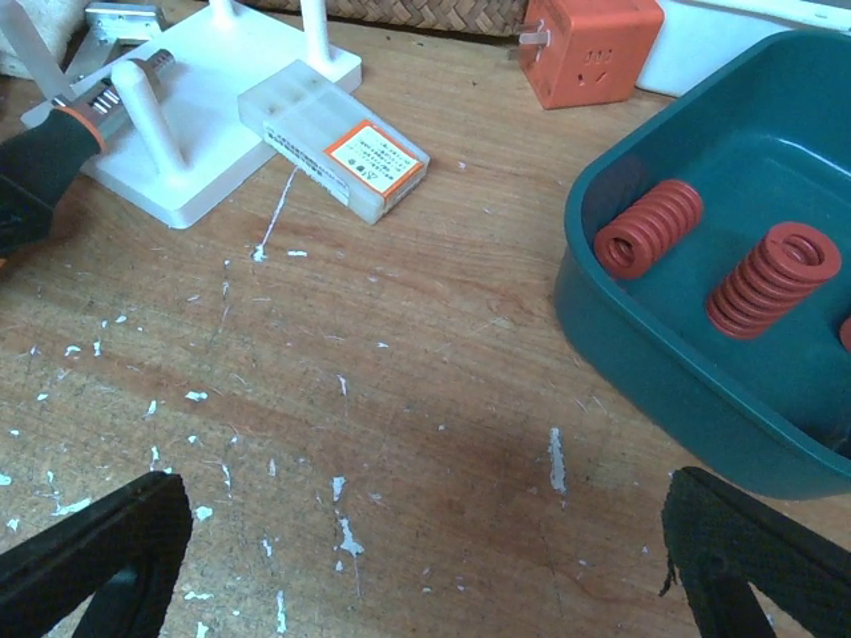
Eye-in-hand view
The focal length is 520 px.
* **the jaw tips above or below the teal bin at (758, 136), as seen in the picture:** Below
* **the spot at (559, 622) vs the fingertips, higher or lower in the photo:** Lower
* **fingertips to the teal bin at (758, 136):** Right 20.3 cm, then up 3.0 cm, then forward 26.6 cm
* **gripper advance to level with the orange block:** 27.3 cm
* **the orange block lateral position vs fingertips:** Right 9.5 cm
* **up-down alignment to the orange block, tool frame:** Up 7.0 cm
